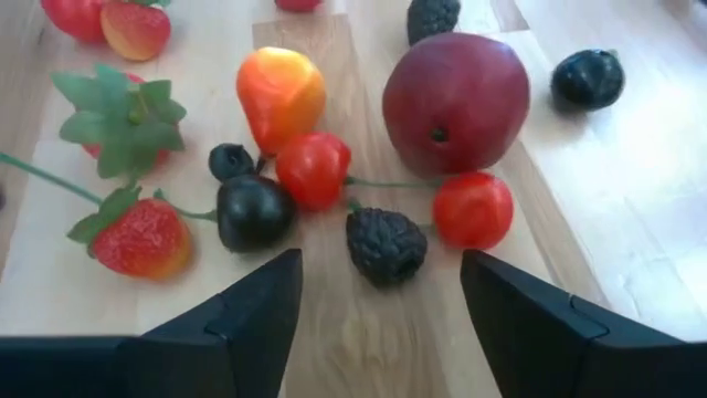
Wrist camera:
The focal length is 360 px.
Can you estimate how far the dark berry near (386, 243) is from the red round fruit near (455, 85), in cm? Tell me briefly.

About 5.1 cm.

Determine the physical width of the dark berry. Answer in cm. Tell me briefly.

That'd be about 2.5 cm.

